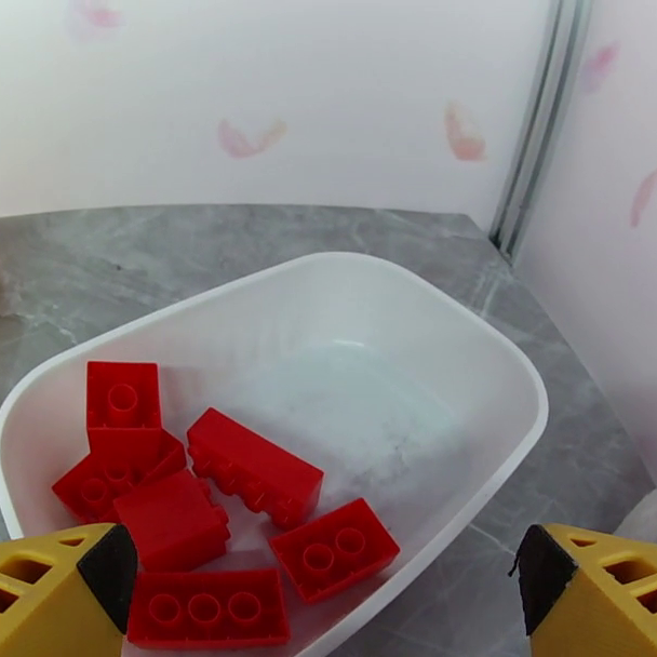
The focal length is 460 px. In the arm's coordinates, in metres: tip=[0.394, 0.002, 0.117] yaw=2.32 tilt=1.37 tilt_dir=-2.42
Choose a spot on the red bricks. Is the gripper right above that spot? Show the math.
Red bricks: pixel (253, 465)
Spot straight below the gripper: (295, 644)
Gap right in the image ≈ -0.023 m
Gap up in the image ≈ 0.072 m
Image right, in the arm's axes = (cos(yaw), sin(yaw)) = (cos(2.32), sin(2.32)) = (-0.681, 0.732)
Image up, in the arm's axes = (-sin(yaw), cos(yaw)) = (-0.732, -0.681)
Move = gap right · image right + gap up · image up = -0.023 · (-0.681, 0.732) + 0.072 · (-0.732, -0.681) = (-0.037, -0.066) m
New position = tip + move = (0.394, 0.002) + (-0.037, -0.066) = (0.357, -0.064) m
Distance to move = √((-0.037)² + (-0.066)²) = 0.076 m
Lined up (within 0.02 m)? 0.076 ≥ 0.02, so no
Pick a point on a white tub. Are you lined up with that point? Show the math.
White tub: pixel (398, 325)
Spot straight below the gripper: (295, 644)
Gap right in the image ≈ 0.054 m
Gap up in the image ≈ 0.179 m
Image right, in the arm's axes = (cos(yaw), sin(yaw)) = (cos(2.32), sin(2.32)) = (-0.681, 0.732)
Image up, in the arm's axes = (-sin(yaw), cos(yaw)) = (-0.732, -0.681)
Move = gap right · image right + gap up · image up = 0.054 · (-0.681, 0.732) + 0.179 · (-0.732, -0.681) = (-0.168, -0.082) m
New position = tip + move = (0.394, 0.002) + (-0.168, -0.082) = (0.226, -0.080) m
Distance to move = √((-0.168)² + (-0.082)²) = 0.187 m
Lined up (within 0.02 m)? 0.187 ≥ 0.02, so no
